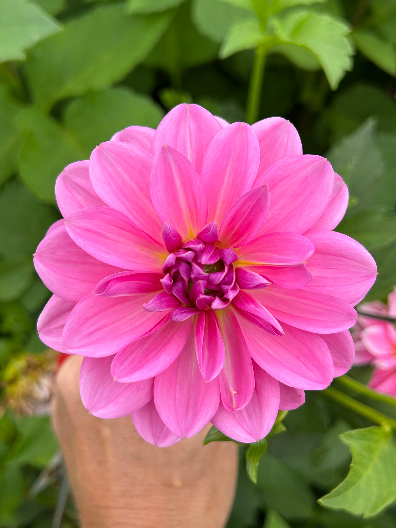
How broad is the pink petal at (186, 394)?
2.2 cm
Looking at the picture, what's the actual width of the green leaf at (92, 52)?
4.1 cm
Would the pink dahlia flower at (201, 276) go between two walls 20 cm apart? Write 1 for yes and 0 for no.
1
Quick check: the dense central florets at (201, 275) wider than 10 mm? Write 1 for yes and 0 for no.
1
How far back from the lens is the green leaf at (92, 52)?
37.5 cm
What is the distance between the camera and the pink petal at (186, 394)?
23.2 cm
